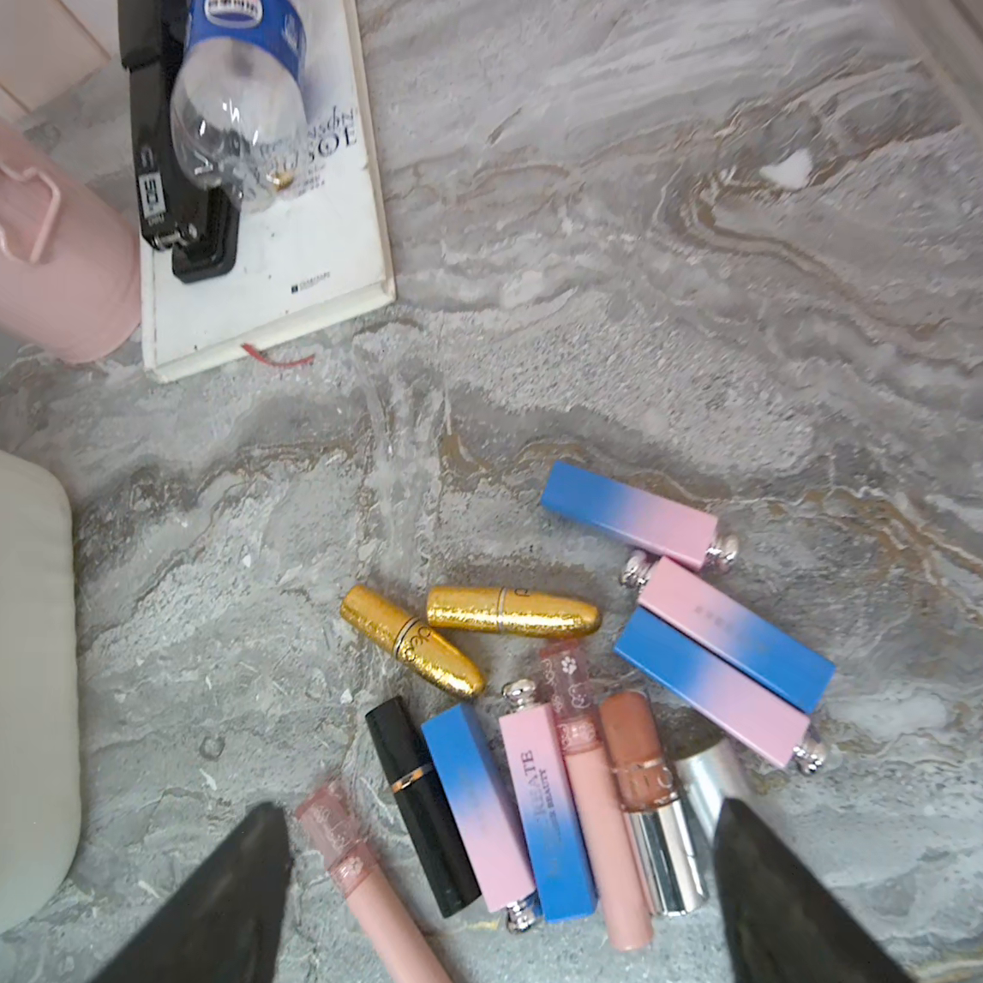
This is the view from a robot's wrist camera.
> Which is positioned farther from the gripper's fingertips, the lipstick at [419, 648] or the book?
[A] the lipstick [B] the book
[B]
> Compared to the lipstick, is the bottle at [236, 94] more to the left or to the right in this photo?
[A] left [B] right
[A]
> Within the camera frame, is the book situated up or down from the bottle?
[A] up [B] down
[B]
